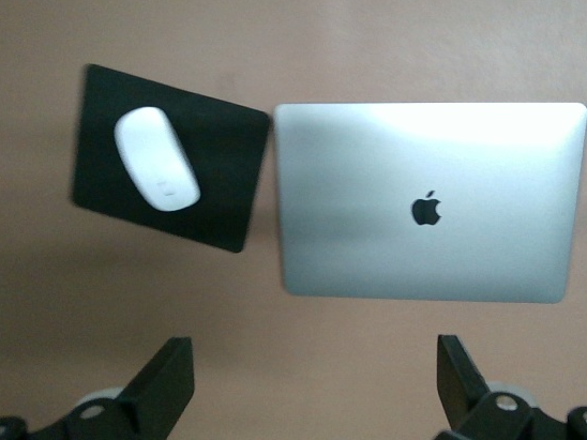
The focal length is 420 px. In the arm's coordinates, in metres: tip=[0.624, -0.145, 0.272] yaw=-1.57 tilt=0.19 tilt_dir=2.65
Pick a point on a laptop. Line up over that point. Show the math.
Laptop: pixel (433, 201)
Where the gripper would land: (356, 180)
Offset right in the picture ≈ 0.079 m
Offset up in the picture ≈ -0.022 m
Picture right, in the arm's axes = (cos(yaw), sin(yaw)) = (cos(-1.57), sin(-1.57)) = (0.001, -1.000)
Picture up, in the arm's axes = (-sin(yaw), cos(yaw)) = (1.000, 0.001)
Move = offset right × picture right + offset up × picture up = 0.079 × (0.001, -1.000) + (-0.022) × (1.000, 0.001) = (-0.022, -0.079) m
New position = tip + move = (0.624, -0.145) + (-0.022, -0.079) = (0.602, -0.224) m
Length of the move = √((-0.022)² + (-0.079)²) = 0.082 m
Lined up before the move (within 0.02 m)? 0.082 ≥ 0.02, so no
